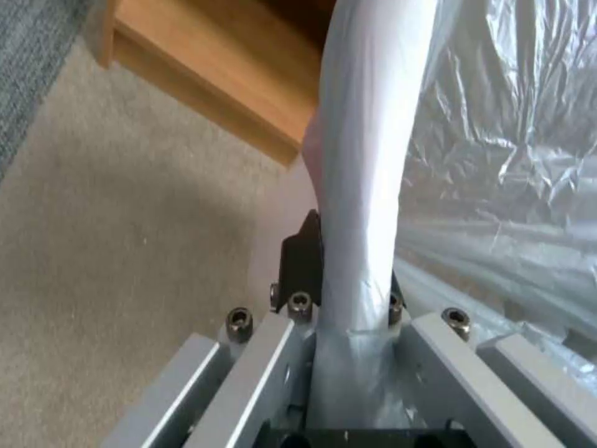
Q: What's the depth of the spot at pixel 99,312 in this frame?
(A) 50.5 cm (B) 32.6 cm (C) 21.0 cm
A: (B) 32.6 cm
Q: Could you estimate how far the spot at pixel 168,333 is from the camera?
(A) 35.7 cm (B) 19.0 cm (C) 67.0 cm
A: (A) 35.7 cm
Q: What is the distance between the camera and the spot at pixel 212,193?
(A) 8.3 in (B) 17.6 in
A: (B) 17.6 in
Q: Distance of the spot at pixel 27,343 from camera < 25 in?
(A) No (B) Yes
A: (B) Yes
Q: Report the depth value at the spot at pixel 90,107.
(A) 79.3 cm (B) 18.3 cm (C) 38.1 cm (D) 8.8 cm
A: (C) 38.1 cm
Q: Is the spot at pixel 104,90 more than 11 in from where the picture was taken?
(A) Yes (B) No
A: (A) Yes
